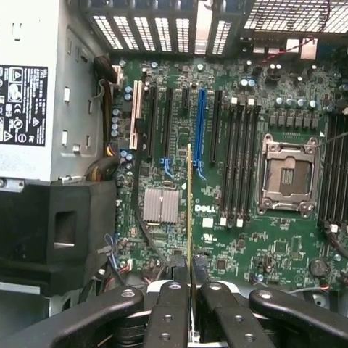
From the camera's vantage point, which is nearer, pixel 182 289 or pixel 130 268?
pixel 182 289

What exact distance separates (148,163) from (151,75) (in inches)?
4.47

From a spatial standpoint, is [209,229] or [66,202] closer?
[66,202]

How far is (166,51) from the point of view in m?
0.36

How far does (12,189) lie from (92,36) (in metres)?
0.18

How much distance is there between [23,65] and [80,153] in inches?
4.04

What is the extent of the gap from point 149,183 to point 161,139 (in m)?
0.06

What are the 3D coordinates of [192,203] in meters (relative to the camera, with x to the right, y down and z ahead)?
(0.024, 0.038, 0.374)

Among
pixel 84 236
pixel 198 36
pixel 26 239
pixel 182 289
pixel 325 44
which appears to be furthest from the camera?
pixel 325 44

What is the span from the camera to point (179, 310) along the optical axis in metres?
0.09

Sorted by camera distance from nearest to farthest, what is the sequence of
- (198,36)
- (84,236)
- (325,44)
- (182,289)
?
(182,289) → (84,236) → (198,36) → (325,44)

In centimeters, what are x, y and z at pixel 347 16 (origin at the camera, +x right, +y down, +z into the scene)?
(17.3, -15.7, 28.6)

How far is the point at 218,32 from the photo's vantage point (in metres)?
0.29

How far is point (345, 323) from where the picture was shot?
0.274 ft

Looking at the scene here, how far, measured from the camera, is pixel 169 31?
0.30 m

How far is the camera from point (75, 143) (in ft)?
0.93

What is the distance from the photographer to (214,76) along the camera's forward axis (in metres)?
0.37

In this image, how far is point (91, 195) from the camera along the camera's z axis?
10.50 inches

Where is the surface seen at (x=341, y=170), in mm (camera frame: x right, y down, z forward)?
(210, -4, 360)

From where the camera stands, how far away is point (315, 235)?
36.8cm

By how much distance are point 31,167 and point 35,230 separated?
53 mm

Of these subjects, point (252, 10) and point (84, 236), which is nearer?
point (84, 236)

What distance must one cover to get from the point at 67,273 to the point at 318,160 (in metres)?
0.32
